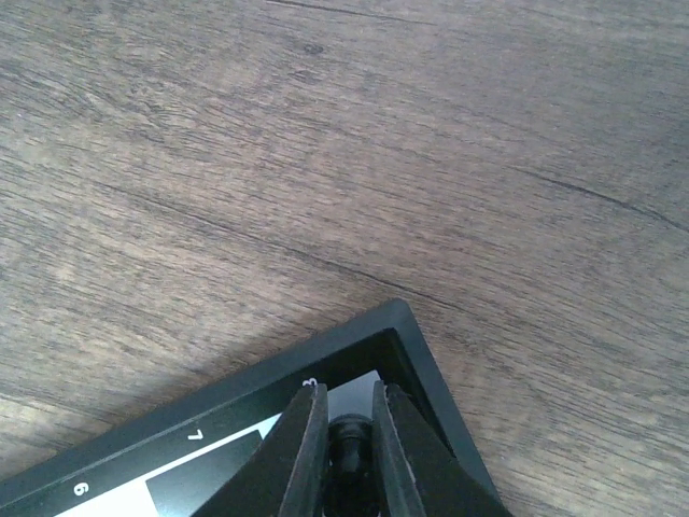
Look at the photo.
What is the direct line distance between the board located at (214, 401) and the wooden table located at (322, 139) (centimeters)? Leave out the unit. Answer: 8.0
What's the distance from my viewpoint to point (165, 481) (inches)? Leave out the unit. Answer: 4.1
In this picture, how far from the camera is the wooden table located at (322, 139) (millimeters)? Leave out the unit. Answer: 128
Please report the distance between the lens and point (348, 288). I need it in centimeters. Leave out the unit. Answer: 12.3
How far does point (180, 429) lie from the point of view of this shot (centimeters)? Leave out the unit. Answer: 10.5
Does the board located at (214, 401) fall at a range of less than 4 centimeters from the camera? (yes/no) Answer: No
